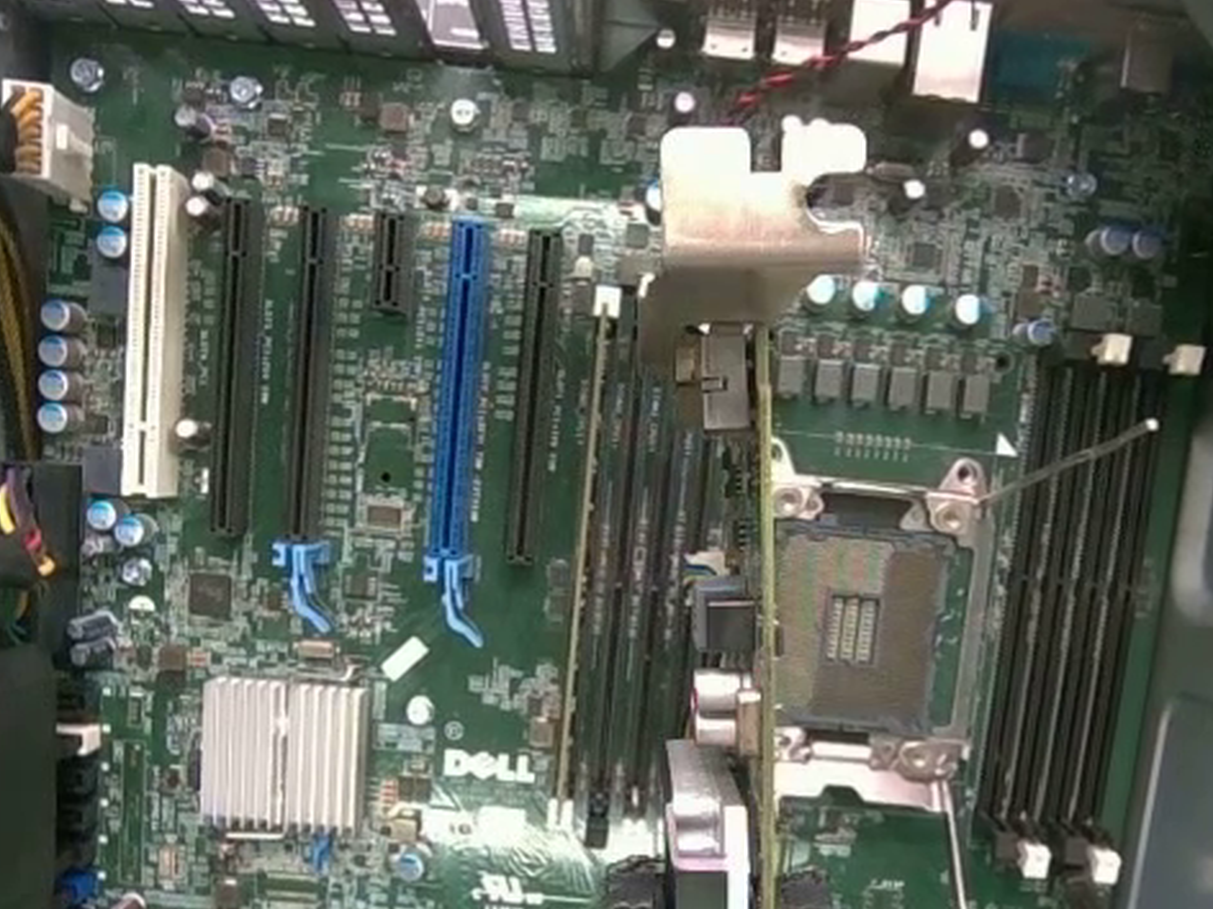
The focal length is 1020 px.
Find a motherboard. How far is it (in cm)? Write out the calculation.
Pixel: (415, 540)
Endpoints: (88, 534), (1167, 540)
Span in the image = √((1167 - 88)² + (540 - 534)²) = 1079 px
Real span ≈ 30.5 cm
Depth = focal length · real span / span in the image = 1020 · 30.5 / 1079 = 28.8 cm
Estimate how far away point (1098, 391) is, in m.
0.283
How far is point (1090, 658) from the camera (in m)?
0.293
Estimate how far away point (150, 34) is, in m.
0.266
